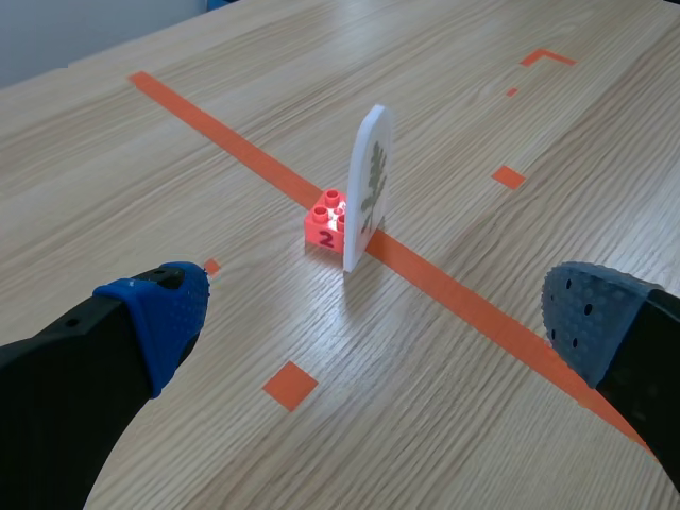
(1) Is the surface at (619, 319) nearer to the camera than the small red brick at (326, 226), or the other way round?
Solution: surface at (619, 319)
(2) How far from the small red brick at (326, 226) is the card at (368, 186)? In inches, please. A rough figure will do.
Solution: 2
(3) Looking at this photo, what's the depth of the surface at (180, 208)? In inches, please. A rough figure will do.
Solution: 11
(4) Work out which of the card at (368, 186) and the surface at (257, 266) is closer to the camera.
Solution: card at (368, 186)
